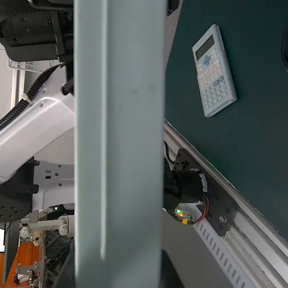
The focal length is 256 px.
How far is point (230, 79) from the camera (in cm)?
47.6
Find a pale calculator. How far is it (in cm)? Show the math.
Location: (213, 74)
Edge pixels: (205, 31), (221, 110)
Size in pixels = sqrt((221 - 205)^2 + (110 - 31)^2) = 81 px
Actual size: about 17.1 cm
Depth = focal length * actual size / size in pixels = 256 * 17.1 / 81 = 54.0 cm
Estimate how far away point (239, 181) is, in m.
0.450
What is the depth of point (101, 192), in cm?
7.1
